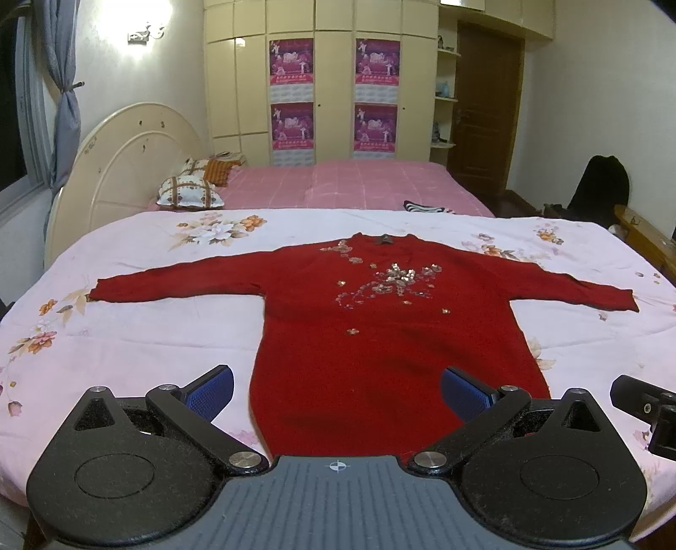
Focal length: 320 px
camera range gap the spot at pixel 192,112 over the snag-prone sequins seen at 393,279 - 148.7 cm.
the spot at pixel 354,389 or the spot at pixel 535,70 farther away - The spot at pixel 535,70.
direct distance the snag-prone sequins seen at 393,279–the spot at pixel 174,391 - 50.7 cm.
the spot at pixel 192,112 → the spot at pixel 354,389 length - 259.1 cm.
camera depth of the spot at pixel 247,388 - 38.3 cm.
